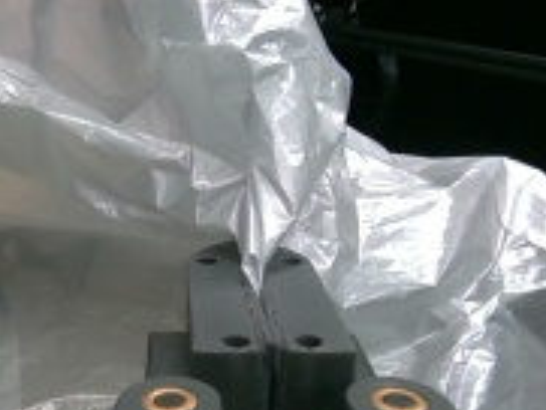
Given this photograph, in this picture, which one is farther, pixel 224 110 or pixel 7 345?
pixel 7 345

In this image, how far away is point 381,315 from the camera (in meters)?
0.144

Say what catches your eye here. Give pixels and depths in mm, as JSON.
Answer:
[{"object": "bag", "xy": [143, 128], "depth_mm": 141}]

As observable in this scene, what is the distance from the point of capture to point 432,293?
0.152m

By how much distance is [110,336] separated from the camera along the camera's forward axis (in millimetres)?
150

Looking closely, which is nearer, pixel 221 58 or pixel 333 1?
pixel 221 58

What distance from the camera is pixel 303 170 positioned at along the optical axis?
0.129 metres

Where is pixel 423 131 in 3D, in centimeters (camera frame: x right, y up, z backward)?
(28.0, 13.7, -131.5)

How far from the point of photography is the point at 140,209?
13.6 cm

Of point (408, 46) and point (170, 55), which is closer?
point (170, 55)

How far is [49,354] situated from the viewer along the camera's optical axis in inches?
5.98

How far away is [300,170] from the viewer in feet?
0.420

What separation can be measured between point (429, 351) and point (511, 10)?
1176mm

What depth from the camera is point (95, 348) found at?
150 millimetres

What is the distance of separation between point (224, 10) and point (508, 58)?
3.680 feet

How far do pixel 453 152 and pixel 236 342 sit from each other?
123.3 cm

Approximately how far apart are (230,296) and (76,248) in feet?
0.223

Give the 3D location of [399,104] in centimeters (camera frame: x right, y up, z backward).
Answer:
(24.1, 19.4, -135.0)
